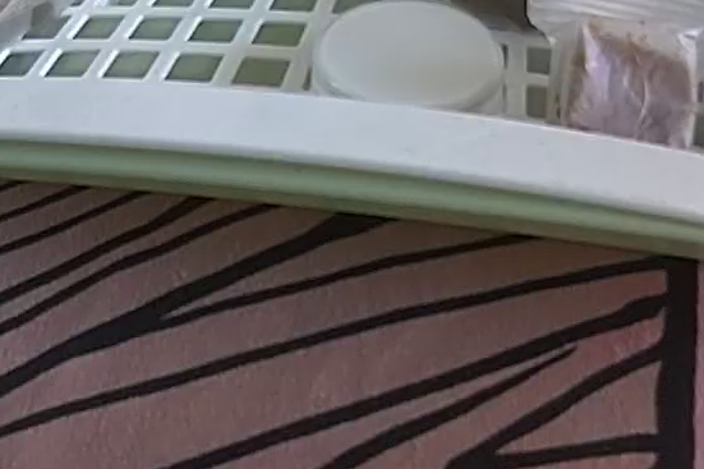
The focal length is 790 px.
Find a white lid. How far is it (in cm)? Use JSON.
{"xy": [428, 56], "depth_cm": 14.9}
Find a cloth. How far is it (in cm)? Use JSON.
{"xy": [272, 442], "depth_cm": 12.7}
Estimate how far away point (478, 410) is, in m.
0.130
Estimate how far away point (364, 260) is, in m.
0.150
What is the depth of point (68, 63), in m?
0.171
